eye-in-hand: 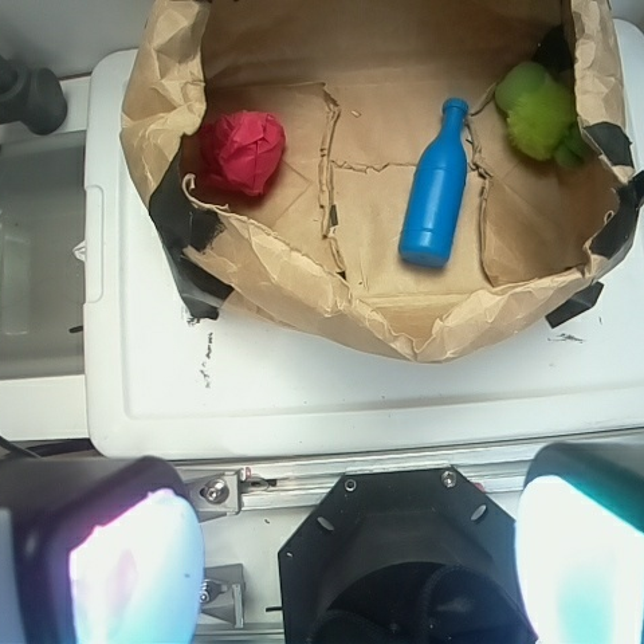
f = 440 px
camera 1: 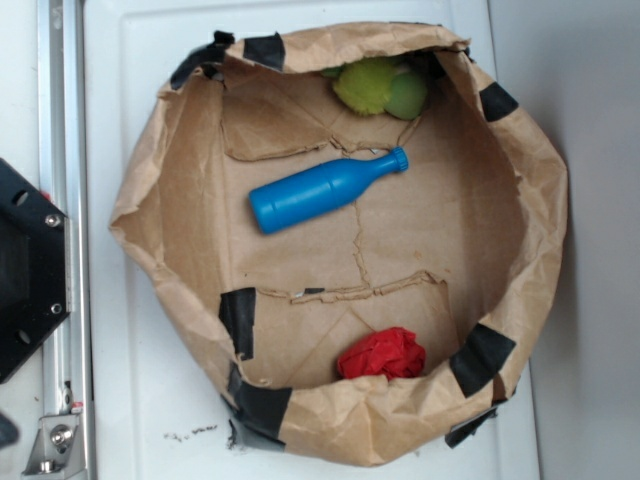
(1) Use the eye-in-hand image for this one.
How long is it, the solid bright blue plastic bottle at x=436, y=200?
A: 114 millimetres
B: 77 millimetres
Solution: A
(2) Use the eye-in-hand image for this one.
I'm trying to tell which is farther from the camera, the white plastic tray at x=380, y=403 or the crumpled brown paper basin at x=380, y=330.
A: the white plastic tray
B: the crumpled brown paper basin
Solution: A
